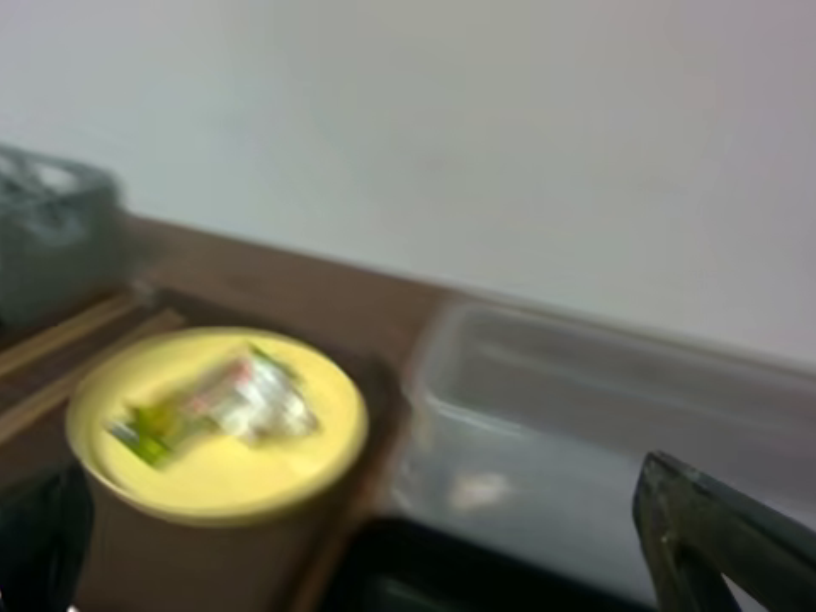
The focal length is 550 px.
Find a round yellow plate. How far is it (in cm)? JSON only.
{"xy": [230, 483], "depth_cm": 33.4}
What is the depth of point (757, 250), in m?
0.521
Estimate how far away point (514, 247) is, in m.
0.596
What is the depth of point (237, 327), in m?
0.496
